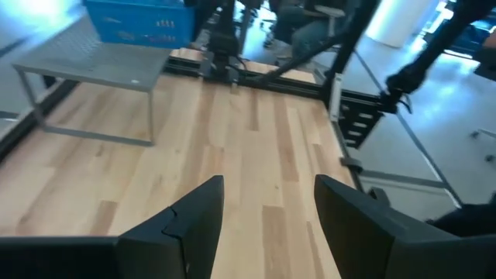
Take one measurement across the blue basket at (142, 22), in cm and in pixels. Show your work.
Real size ≈ 14.0 cm
Edge pixels: (93, 24), (193, 24)
Size in pixels = 193 - 93 = 100 px
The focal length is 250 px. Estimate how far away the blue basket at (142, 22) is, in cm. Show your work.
Distance from the camera = focal length × real size / size in pixels = 250 × 14.0 / 100 = 35.0 cm
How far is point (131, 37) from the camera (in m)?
0.364
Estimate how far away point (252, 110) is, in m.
0.732
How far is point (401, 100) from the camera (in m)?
0.884
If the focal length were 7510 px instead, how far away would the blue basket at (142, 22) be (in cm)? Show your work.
Distance from the camera = focal length × real size / size in pixels = 7510 × 14.0 / 100 = 1051.4 cm
